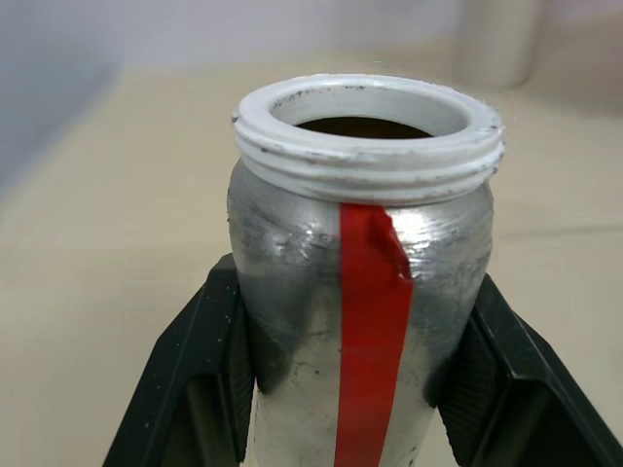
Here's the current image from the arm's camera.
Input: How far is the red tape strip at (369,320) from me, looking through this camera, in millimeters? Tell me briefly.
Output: Around 57 millimetres.
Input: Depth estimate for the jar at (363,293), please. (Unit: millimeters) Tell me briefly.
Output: Approximately 55 millimetres.
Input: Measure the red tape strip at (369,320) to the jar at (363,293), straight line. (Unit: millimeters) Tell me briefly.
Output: Just about 5 millimetres.
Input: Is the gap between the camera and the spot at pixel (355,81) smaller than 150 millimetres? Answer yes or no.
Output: yes
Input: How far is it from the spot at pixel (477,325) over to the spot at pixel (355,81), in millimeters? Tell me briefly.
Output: The distance is about 48 millimetres.
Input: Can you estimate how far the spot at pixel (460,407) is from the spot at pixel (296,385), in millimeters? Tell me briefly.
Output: roughly 30 millimetres
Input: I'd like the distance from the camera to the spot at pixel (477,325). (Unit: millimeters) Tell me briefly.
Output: Its depth is about 65 millimetres.
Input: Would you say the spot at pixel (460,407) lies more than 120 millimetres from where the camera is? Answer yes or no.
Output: no
